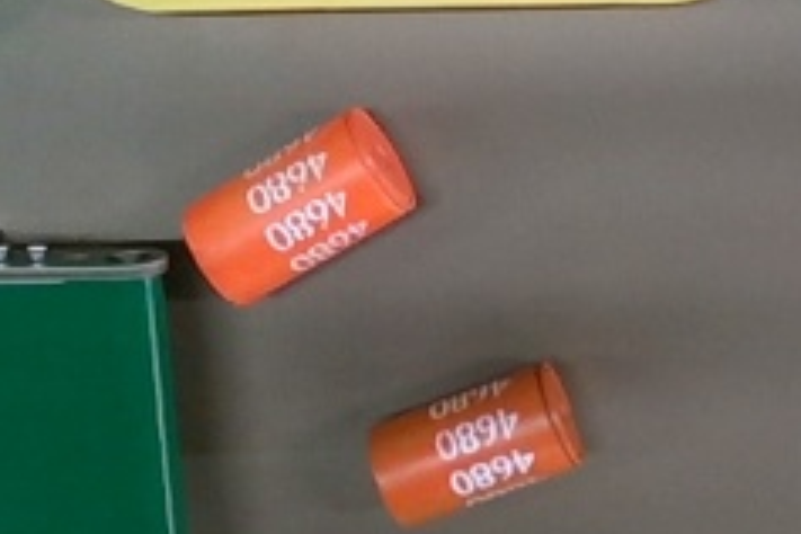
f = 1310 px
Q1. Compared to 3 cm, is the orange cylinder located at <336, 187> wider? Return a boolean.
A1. true

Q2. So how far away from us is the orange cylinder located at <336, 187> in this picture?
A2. 49.5 cm

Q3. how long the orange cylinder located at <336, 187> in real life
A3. 8.6 cm

